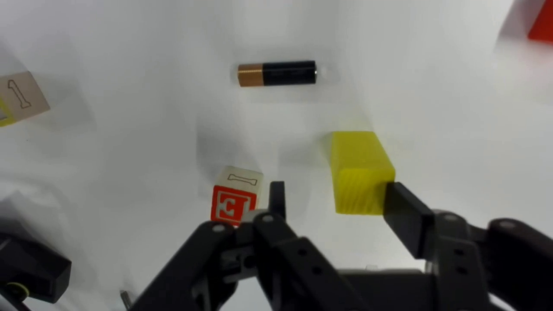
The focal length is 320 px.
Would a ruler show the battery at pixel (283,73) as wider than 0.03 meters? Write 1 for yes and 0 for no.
0
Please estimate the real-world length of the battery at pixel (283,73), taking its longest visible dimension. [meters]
Roughly 0.047 meters.
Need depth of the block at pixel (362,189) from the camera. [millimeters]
Its depth is about 163 millimeters.
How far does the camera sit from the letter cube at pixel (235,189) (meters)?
Depth: 0.202 meters.
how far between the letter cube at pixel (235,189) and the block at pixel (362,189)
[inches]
~3.2 inches
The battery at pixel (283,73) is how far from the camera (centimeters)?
Somewhere near 18.5 centimeters.
